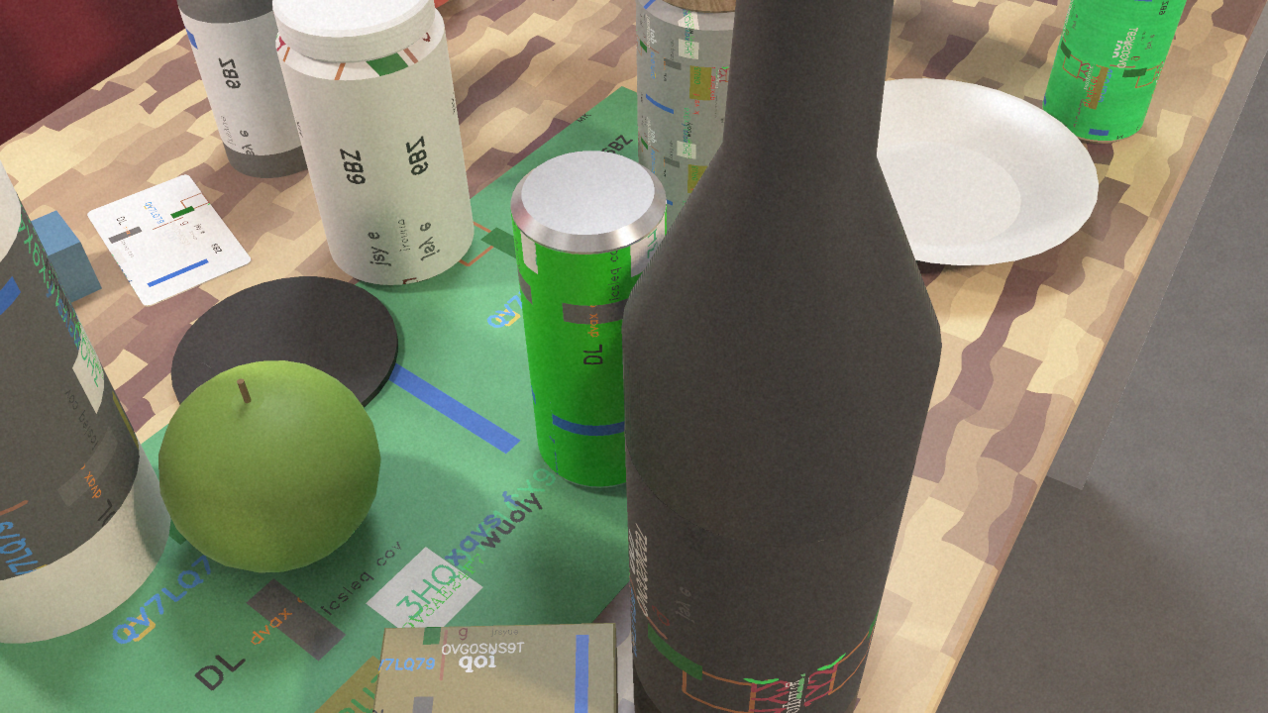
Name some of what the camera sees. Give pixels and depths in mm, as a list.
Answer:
- can (581, 300): 406 mm
- jar (378, 134): 501 mm

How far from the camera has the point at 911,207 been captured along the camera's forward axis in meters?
0.599

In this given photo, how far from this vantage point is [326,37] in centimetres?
47.1

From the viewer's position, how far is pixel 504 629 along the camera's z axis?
41.0 cm

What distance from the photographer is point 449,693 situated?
393 millimetres

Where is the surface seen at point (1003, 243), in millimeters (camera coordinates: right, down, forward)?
(176, -54, 571)

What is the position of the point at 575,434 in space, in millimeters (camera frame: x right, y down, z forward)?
(-23, 30, 459)

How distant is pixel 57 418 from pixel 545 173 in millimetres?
179

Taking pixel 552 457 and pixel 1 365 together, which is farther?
pixel 552 457

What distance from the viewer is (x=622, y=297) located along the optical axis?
40.8cm

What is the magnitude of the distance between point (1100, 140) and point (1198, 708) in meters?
0.830

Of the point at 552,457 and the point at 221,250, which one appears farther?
the point at 221,250

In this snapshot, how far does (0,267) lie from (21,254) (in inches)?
0.44

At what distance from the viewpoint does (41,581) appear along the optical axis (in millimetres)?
421

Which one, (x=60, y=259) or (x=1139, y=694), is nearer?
(x=60, y=259)

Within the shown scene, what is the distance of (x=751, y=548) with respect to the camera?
0.948 ft

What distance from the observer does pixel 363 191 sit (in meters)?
0.523

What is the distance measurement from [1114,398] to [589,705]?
1065 mm
